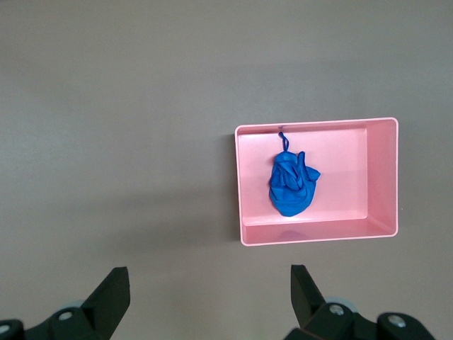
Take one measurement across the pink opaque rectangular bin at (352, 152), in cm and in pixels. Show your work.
Real size ≈ 33.2 cm
Edge pixels: (237, 186), (397, 177)
Size in the image = √((397 - 237)² + (186 - 177)²) = 160 px
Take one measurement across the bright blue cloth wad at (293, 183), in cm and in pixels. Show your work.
Real size ≈ 14.6 cm
Edge pixels: (287, 216), (299, 153)
Size in the image = √((299 - 287)² + (216 - 153)²) = 64 px
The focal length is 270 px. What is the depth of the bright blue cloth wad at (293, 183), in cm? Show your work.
Distance from the camera = focal length · real size / size in the image = 270 · 14.6 / 64 = 61.6 cm
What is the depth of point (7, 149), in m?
0.622
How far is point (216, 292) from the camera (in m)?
0.661
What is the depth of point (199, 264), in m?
0.654
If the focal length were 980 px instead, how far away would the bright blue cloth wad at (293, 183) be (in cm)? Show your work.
Distance from the camera = focal length · real size / size in the image = 980 · 14.6 / 64 = 223.6 cm
